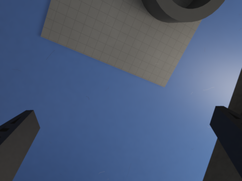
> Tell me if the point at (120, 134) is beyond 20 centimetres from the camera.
Yes
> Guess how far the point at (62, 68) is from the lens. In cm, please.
24.2 centimetres
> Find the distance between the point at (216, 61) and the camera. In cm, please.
28.2 centimetres
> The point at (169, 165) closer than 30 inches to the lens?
Yes
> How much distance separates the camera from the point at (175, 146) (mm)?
339 millimetres
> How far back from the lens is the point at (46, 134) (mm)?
277 millimetres
